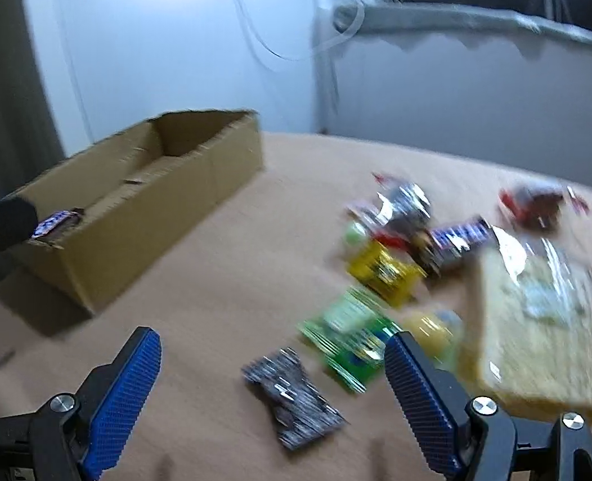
Q1. Depth to the dark wrapped snack located at [292, 401], please.
A1. 14.7 cm.

